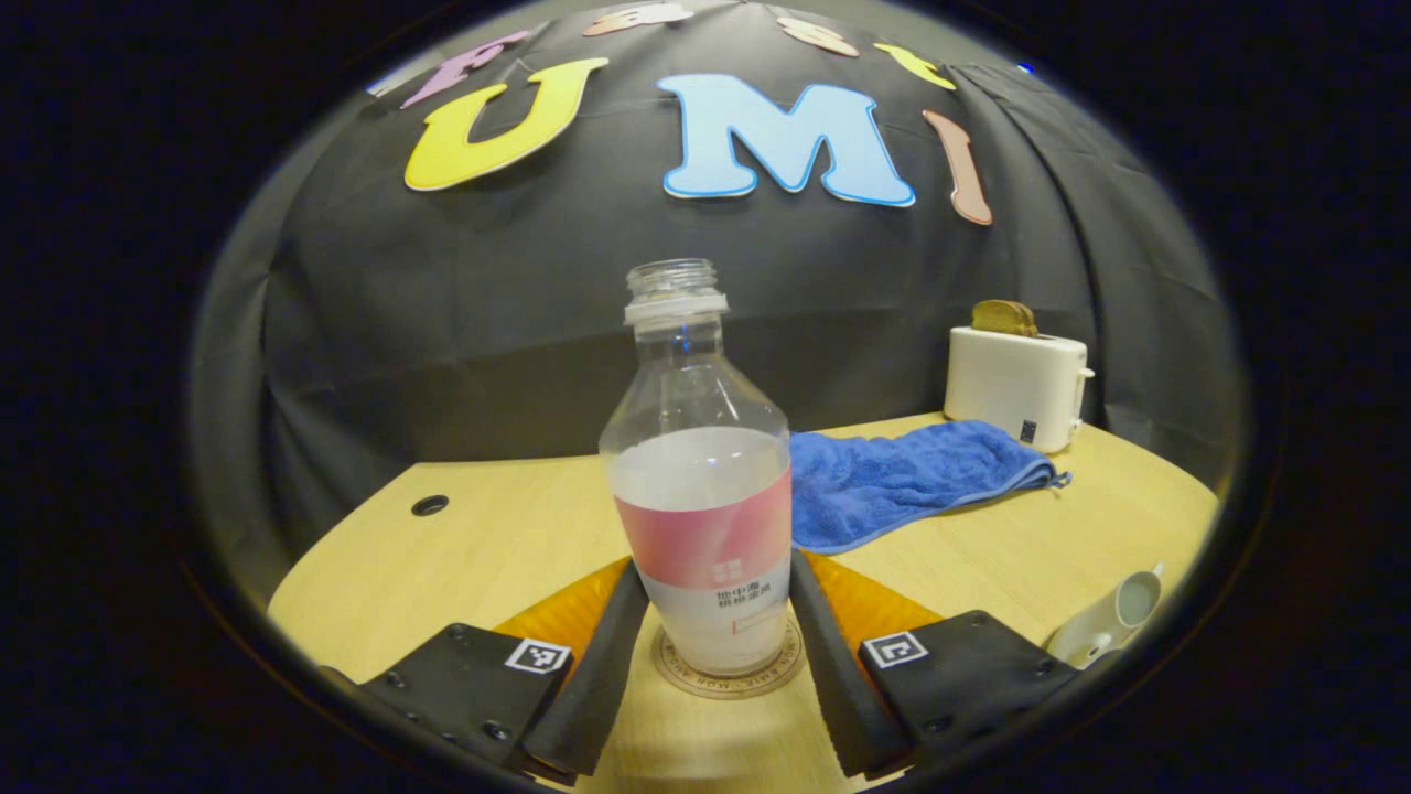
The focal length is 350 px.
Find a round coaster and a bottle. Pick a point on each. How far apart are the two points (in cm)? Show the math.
Round coaster: pixel (790, 657), depth ~ 14.1 cm
Bottle: pixel (692, 444), depth ~ 9.2 cm
Offset across the image ~ 15.2 cm
Depth offset = 14.1 - 9.2 = 4.9 cm
Total distance = sqrt(offset across the image**2 + depth offset**2) = sqrt(15.2**2 + 4.9**2) = 16.0 cm
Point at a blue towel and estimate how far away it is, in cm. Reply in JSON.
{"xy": [874, 483], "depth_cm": 29.9}
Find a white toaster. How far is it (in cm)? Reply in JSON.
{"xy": [1001, 367], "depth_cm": 36.2}
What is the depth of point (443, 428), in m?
0.425
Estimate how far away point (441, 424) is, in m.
0.422
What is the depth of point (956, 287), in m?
0.444
